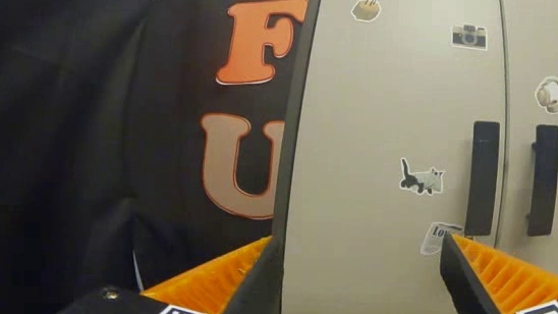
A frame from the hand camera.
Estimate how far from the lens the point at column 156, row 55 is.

About 36.8 inches.

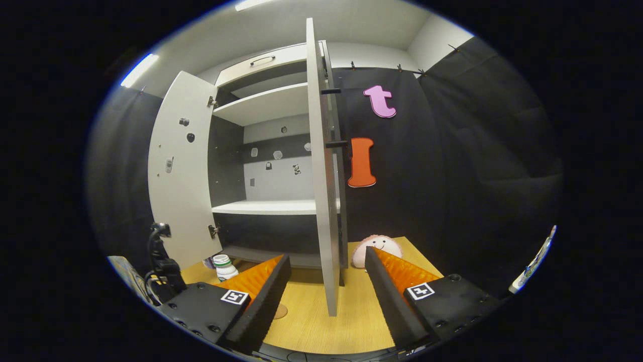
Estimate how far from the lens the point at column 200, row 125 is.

About 17.6 inches.

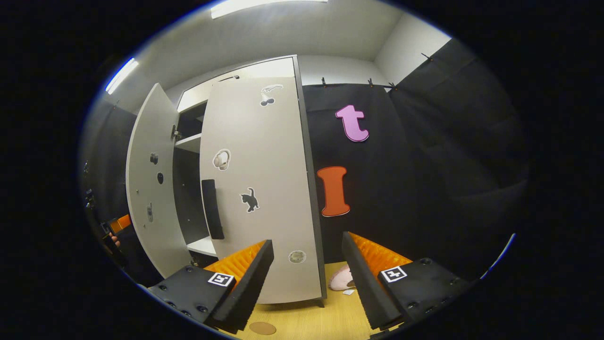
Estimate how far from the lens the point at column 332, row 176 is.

About 32.9 inches.

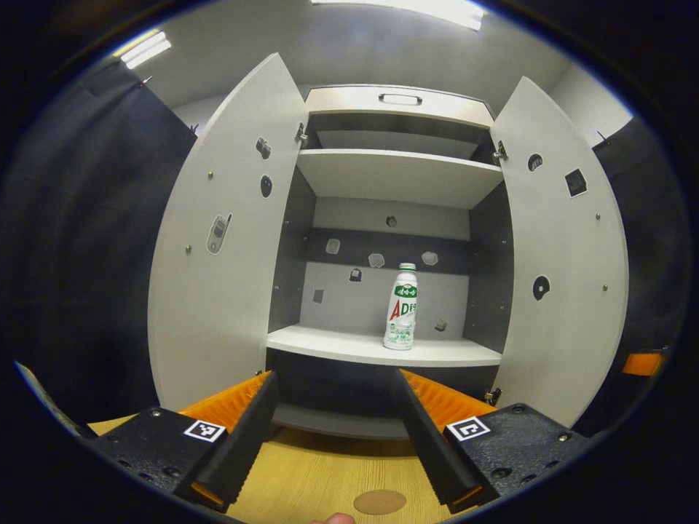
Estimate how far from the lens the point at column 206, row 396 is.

About 8.3 inches.

